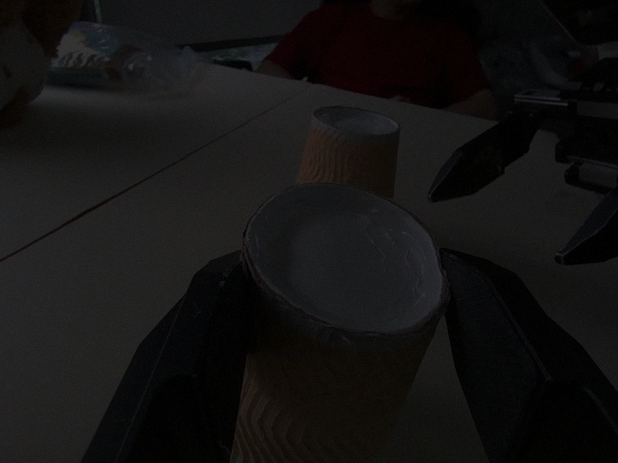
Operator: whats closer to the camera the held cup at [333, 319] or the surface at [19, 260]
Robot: held cup at [333, 319]
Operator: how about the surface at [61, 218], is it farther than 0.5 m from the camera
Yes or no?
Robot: No.
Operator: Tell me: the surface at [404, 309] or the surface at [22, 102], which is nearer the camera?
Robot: surface at [404, 309]
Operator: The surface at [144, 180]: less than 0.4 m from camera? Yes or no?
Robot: Yes.
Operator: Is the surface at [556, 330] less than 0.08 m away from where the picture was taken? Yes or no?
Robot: Yes.
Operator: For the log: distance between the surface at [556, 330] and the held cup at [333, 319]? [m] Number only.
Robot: 0.039
